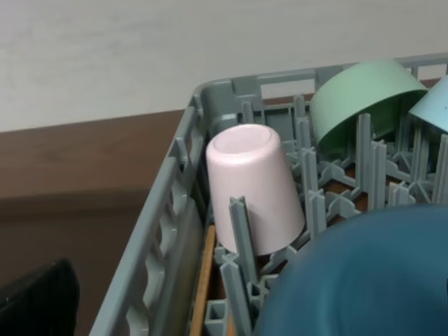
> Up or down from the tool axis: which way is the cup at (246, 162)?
down
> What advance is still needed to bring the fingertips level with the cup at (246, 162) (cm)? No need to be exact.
about 17 cm
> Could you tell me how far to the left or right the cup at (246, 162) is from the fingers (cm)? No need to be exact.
left: 1 cm
